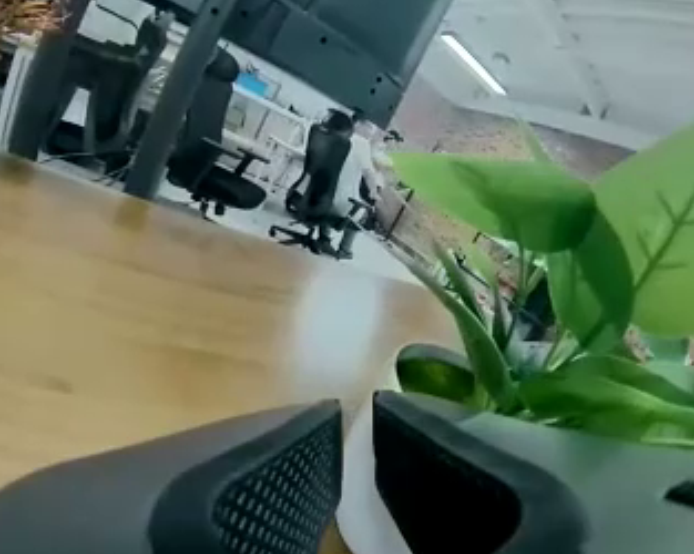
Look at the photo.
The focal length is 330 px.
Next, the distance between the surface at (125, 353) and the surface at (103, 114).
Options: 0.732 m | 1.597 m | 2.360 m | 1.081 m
1.597 m
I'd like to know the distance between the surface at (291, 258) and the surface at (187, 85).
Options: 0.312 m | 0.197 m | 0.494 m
0.312 m
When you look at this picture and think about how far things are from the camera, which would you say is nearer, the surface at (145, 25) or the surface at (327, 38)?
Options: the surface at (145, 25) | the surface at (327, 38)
the surface at (327, 38)
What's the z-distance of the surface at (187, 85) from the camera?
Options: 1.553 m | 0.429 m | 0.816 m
0.429 m
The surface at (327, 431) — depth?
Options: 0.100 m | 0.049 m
0.100 m
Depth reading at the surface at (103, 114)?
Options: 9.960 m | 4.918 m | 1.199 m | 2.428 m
1.199 m
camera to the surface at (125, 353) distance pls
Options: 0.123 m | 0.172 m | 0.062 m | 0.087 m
0.172 m
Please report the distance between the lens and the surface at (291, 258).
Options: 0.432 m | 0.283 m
0.432 m
